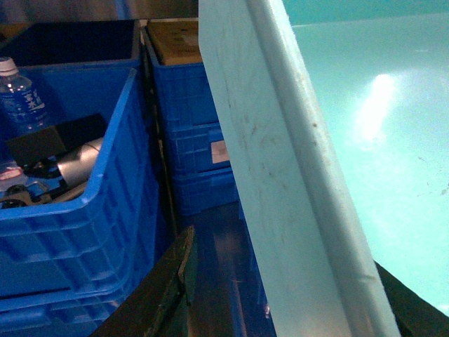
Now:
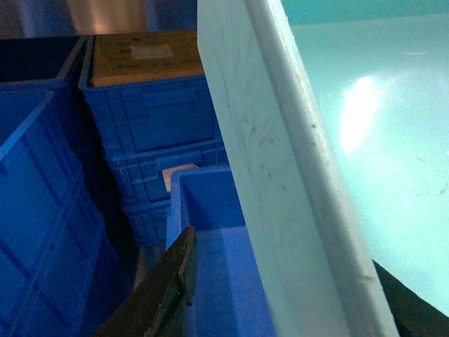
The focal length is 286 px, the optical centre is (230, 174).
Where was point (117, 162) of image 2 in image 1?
[175, 133]
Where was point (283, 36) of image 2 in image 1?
on the gripper
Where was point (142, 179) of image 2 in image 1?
[193, 150]
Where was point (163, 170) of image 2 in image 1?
[212, 143]
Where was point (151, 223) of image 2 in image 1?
[195, 193]
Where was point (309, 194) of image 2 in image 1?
on the gripper
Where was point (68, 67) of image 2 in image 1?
[136, 50]
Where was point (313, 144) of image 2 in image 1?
on the gripper
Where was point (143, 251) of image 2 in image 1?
[185, 220]
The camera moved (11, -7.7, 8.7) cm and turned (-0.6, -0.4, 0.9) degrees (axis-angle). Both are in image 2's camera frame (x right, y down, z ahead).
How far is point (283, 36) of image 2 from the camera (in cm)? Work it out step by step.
Same point in image 1: it moves with the camera, so can't triangulate
Depth by eye ≈ 5.6 cm
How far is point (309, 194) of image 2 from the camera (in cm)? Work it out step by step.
Same point in image 1: it moves with the camera, so can't triangulate
Depth by eye ≈ 5.9 cm
